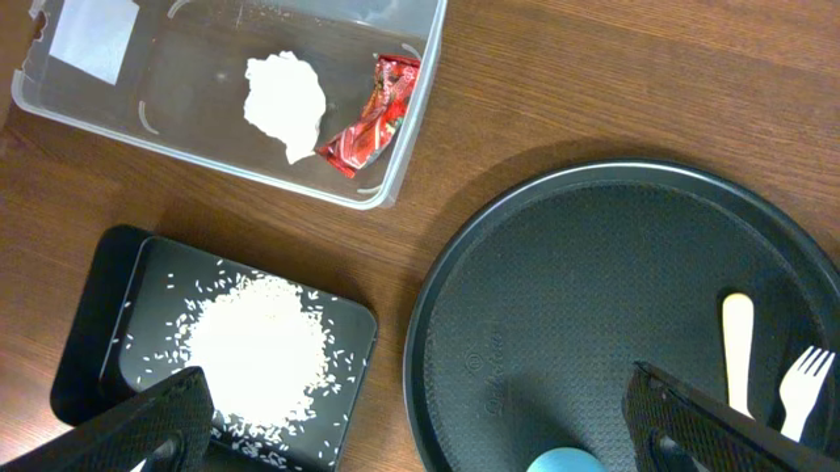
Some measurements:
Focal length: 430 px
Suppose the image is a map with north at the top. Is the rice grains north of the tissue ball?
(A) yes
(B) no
B
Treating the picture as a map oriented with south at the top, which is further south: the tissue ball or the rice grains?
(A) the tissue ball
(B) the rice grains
A
